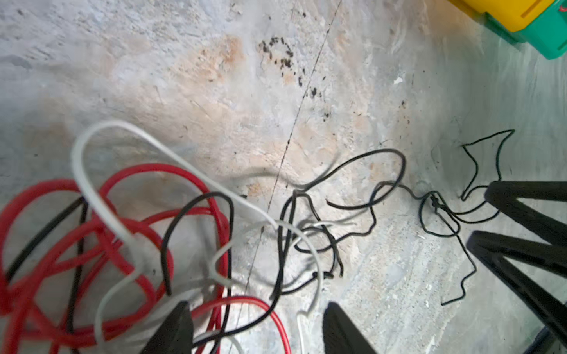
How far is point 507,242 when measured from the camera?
157 millimetres

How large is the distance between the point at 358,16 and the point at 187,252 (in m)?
0.169

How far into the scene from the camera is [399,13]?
20.0 centimetres

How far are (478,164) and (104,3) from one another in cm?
33.3

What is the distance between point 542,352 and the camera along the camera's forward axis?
39.4 centimetres

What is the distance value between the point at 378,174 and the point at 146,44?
0.158m

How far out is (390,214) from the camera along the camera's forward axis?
0.656ft

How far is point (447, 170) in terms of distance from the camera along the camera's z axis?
0.250m

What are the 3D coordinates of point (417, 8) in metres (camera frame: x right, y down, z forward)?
(0.105, -0.125, 0.214)

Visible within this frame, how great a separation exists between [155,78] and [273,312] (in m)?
0.115

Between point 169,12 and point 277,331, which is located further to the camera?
point 277,331

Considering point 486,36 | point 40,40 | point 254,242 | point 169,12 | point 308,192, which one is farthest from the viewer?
point 486,36

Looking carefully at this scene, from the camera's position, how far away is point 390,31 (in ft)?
0.637

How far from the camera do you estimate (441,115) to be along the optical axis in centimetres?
24.0

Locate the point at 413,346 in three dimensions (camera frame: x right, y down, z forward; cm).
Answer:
(10.0, 12.3, 22.3)

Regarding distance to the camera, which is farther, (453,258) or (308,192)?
(453,258)

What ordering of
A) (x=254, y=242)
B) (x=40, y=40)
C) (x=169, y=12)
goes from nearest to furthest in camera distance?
(x=40, y=40), (x=169, y=12), (x=254, y=242)

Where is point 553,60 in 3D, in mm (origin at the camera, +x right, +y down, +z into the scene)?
(411, -169, 443)

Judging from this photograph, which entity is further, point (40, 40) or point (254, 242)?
point (254, 242)

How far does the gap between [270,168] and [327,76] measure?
0.065 m

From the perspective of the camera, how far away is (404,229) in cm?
21.1

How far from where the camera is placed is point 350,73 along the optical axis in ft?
0.558

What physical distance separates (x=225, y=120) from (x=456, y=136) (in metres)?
0.231
